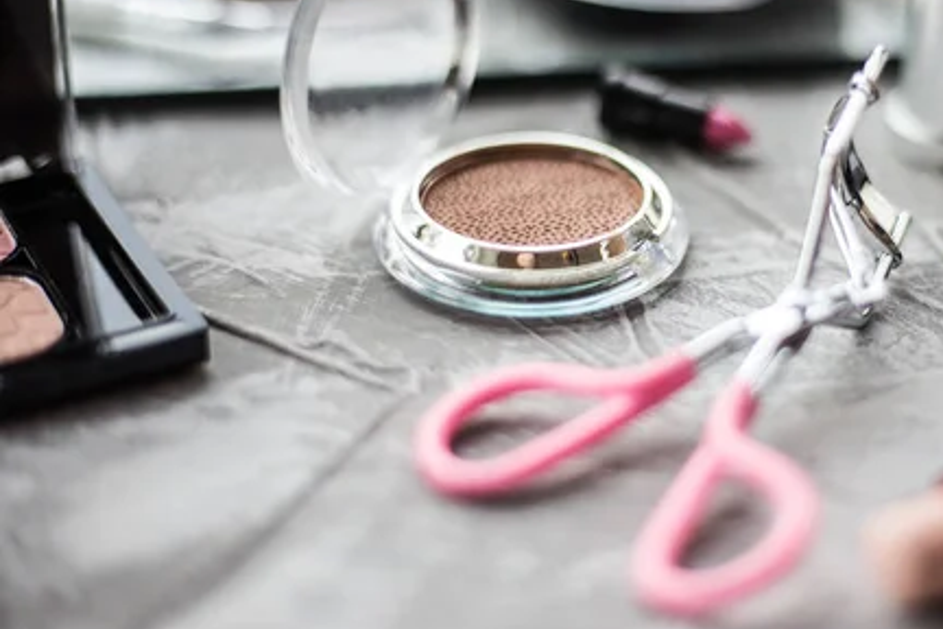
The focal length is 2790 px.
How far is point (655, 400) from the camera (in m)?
0.438
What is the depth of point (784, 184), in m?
0.514
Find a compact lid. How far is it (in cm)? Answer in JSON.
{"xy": [387, 36], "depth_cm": 52.8}
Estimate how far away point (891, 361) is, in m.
0.462
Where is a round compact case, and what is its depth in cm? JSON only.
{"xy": [470, 186], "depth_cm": 49.3}
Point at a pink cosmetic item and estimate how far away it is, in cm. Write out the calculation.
Position in the image: (725, 413)
Opposite edges: (455, 496), (900, 212)
Apparent size = √((900 - 455)² + (496 - 212)²) = 528 px
Actual size ≈ 8.2 cm
Depth = focal length · actual size / apparent size = 2790 · 8.2 / 528 = 43.3 cm
